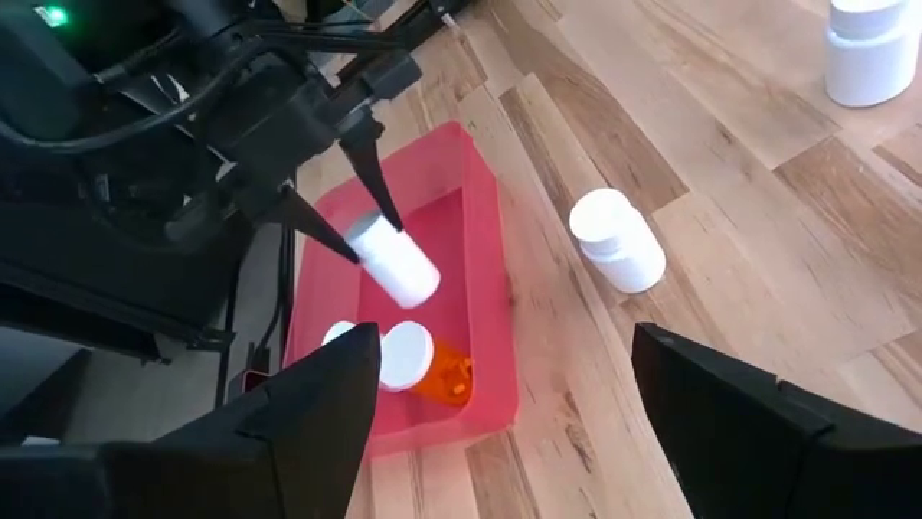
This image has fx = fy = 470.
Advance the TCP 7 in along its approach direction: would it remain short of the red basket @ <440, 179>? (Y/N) Y
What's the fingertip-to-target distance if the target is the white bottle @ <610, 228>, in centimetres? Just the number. 17.0
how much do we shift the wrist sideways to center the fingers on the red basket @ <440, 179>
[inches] left by 1.5
